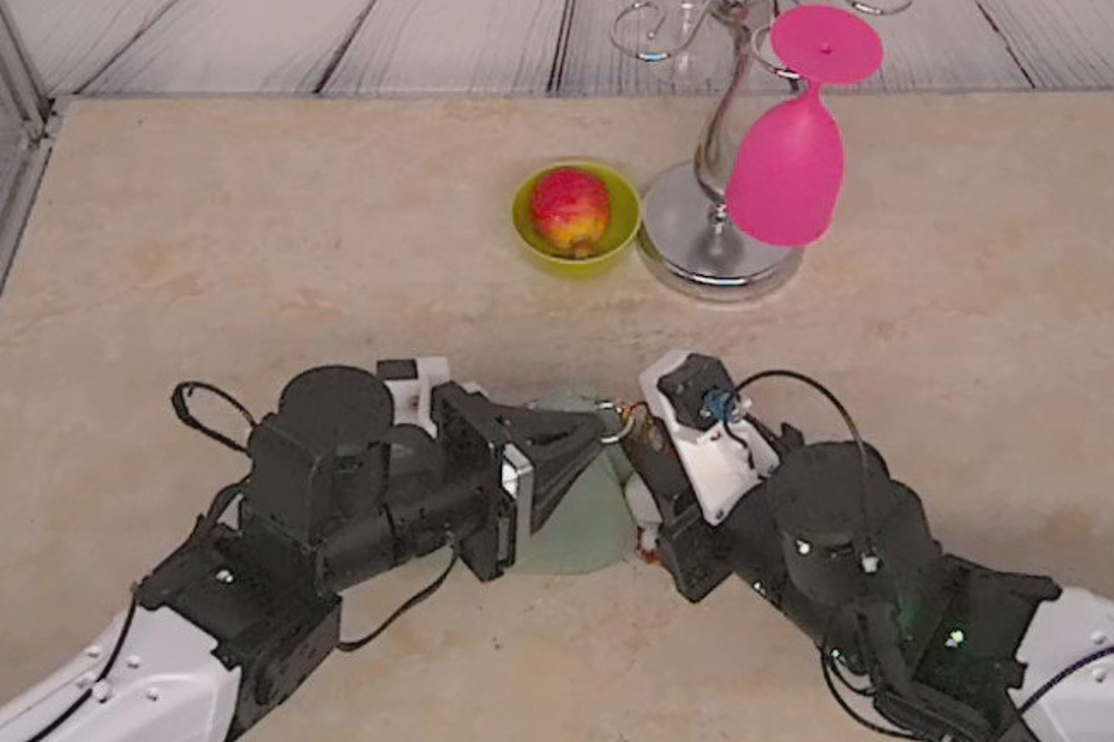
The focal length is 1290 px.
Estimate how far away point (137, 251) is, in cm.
112.5
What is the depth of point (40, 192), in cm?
117.5
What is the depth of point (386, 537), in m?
0.675
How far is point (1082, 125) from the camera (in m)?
1.218
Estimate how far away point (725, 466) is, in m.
0.701
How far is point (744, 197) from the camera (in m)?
0.953
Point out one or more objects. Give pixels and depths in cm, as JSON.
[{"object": "pink plastic wine glass", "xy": [789, 161], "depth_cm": 91.1}]
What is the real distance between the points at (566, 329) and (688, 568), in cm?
37.1
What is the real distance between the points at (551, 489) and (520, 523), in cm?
2.8
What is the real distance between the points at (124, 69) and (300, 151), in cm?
20.6
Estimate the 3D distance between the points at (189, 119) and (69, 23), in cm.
13.8
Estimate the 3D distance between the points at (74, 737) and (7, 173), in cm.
83.7
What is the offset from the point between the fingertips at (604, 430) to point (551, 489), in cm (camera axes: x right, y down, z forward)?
-3.1, 2.5, -4.5
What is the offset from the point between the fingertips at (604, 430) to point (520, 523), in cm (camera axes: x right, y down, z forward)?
-4.8, 4.0, -6.1
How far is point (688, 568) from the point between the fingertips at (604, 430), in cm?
9.9
